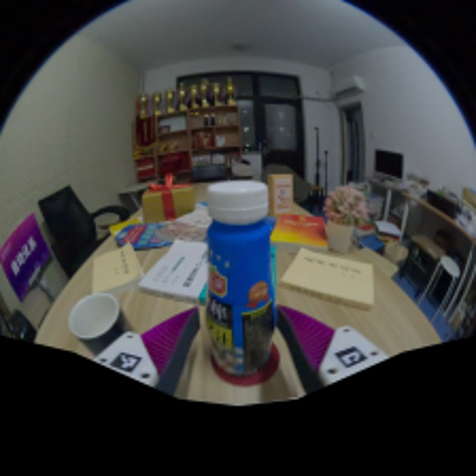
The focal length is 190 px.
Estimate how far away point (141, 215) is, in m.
0.774
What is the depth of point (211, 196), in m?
0.109
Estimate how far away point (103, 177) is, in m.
1.760
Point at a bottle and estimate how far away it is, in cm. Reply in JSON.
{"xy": [241, 277], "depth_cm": 11.8}
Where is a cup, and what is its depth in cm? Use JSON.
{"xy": [96, 319], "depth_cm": 17.4}
